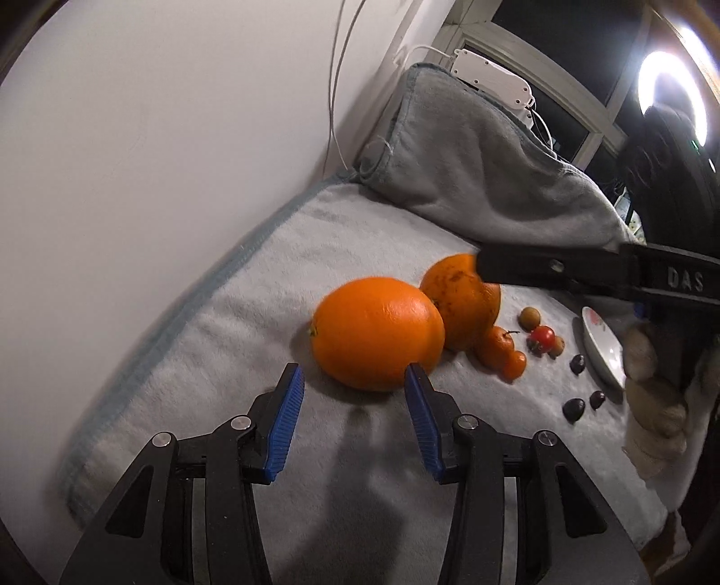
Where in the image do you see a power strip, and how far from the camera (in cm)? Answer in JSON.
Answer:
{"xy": [492, 83], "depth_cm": 26.8}

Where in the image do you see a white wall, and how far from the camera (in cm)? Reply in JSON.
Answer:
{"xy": [157, 157], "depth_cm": 8.8}

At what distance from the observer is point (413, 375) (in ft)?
0.349

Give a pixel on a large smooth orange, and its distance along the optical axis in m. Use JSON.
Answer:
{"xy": [378, 333], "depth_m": 0.128}

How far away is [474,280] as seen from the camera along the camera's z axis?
0.178m

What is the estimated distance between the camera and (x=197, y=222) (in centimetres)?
14.4

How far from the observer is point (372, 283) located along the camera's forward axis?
0.141 m

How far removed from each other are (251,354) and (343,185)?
0.251m

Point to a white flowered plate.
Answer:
(601,346)

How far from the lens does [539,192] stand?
0.978ft

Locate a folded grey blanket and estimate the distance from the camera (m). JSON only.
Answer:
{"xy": [486, 166], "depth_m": 0.321}

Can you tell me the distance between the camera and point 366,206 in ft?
1.050

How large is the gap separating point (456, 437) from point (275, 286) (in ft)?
0.495

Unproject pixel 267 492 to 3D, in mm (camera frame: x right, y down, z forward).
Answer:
(-39, 87, 98)

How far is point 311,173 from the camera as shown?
0.300 meters

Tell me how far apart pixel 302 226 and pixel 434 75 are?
276 millimetres

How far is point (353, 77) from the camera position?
0.774 feet

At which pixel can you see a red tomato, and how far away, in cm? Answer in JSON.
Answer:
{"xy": [542, 338], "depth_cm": 24.5}

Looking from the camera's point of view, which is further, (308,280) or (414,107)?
(414,107)

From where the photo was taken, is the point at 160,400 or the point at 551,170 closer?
the point at 160,400

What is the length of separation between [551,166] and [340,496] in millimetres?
403

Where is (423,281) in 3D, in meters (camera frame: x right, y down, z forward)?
(0.052, -0.014, 0.205)

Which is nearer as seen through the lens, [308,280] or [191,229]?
[191,229]
